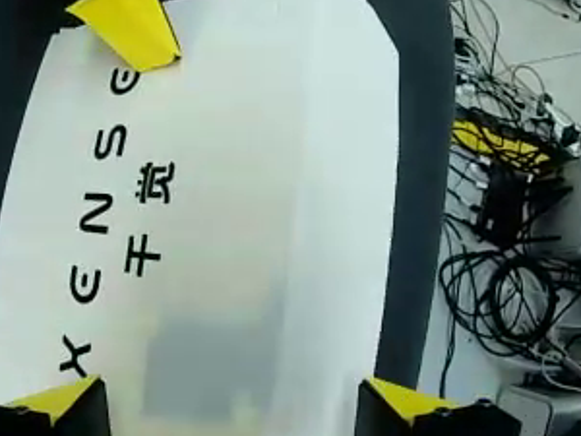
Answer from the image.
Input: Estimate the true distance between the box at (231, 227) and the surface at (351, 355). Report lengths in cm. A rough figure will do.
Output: 6
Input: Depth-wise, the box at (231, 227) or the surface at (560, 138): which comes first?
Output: box at (231, 227)
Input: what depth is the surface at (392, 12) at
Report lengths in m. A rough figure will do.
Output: 0.24
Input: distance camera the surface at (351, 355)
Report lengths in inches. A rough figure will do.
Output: 5
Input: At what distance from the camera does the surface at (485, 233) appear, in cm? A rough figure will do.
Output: 94
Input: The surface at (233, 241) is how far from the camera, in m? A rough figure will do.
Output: 0.12
